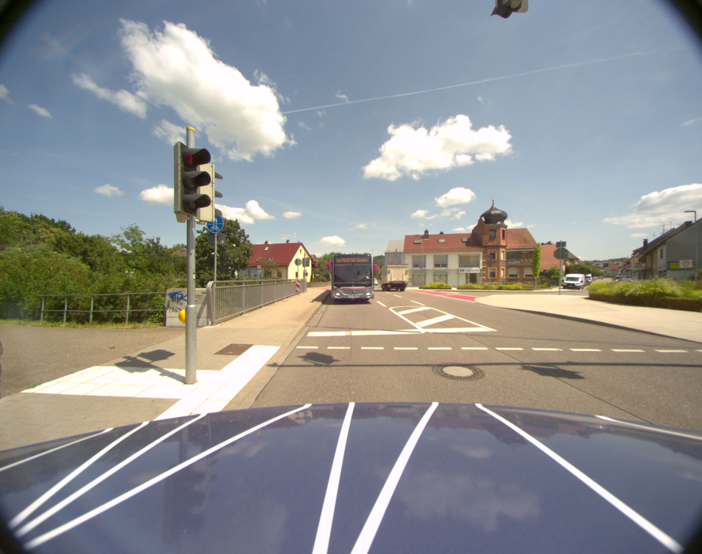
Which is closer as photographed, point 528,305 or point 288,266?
point 528,305

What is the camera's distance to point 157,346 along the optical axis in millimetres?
5574

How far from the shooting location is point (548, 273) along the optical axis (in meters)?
45.7

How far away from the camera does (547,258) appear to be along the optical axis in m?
55.0

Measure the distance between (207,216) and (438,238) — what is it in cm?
4411

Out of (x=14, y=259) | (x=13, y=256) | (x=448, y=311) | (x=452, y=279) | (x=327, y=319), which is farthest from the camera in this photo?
(x=452, y=279)

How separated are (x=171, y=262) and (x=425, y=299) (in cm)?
4279

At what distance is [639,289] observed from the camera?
10.5 metres

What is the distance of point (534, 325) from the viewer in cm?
810

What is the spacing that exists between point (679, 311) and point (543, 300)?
18.0ft

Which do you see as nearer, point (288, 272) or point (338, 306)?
point (338, 306)

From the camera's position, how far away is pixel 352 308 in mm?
13527

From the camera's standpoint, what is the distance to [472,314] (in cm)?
1074

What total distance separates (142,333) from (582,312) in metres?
15.7

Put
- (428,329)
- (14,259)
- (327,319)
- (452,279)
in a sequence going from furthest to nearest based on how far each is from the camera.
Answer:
(452,279) > (14,259) > (327,319) > (428,329)

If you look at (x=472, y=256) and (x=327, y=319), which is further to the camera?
(x=472, y=256)

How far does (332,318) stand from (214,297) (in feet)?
15.0

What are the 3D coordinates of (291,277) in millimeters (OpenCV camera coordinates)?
(-11903, -492, 48121)

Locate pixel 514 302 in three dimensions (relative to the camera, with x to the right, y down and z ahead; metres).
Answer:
(9.69, 1.36, 14.72)

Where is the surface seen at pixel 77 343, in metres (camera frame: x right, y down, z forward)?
(-6.89, 1.58, 6.17)

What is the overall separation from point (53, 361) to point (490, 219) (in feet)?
149

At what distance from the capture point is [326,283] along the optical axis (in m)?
47.7

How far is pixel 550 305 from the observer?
12.8m
